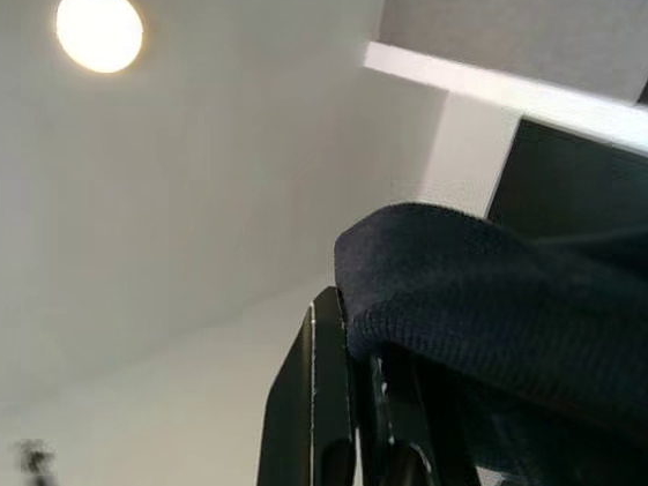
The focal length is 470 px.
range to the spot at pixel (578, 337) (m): 0.062
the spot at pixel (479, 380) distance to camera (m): 0.068
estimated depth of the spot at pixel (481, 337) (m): 0.065
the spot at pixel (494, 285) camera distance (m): 0.067
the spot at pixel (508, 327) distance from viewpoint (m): 0.064
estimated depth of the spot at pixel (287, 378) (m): 0.075
